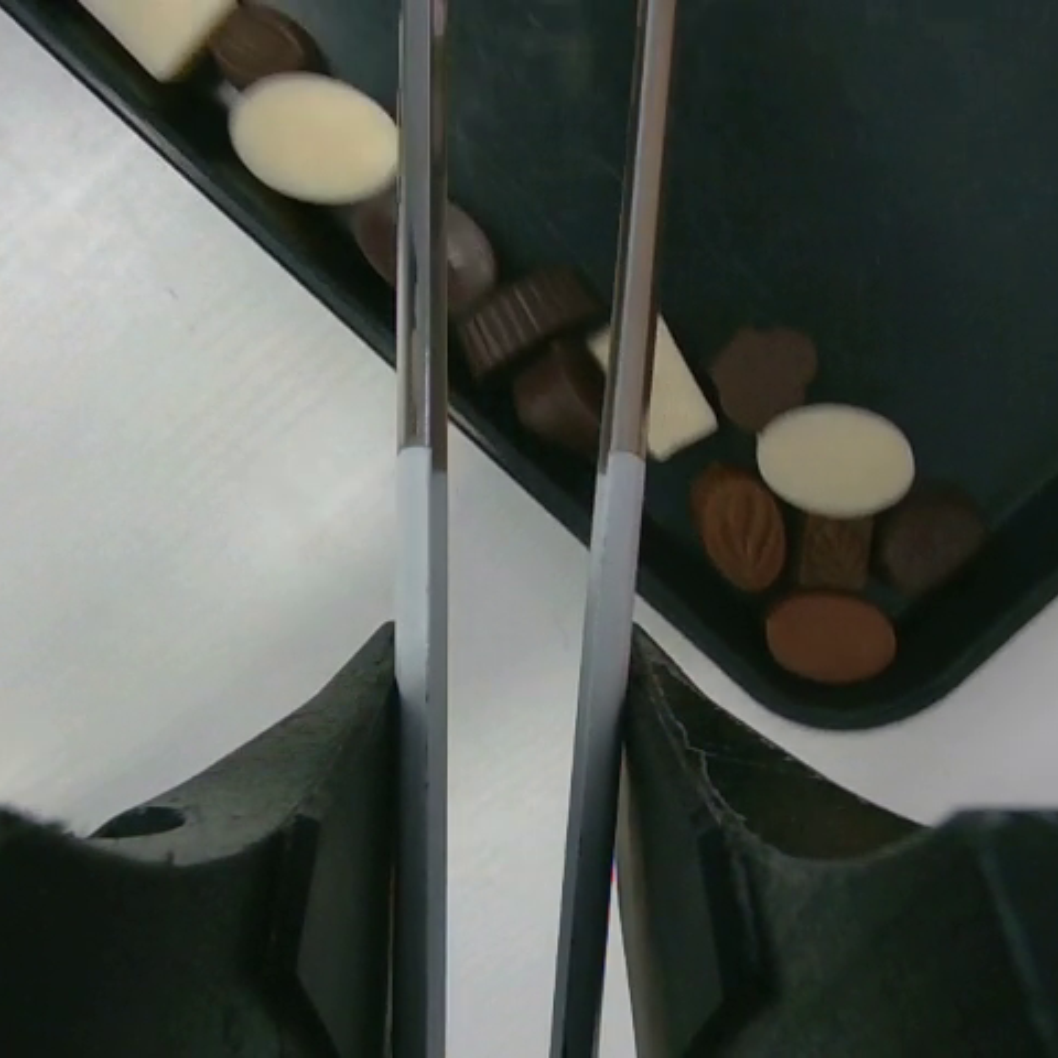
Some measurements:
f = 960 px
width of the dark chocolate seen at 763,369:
2.7 centimeters
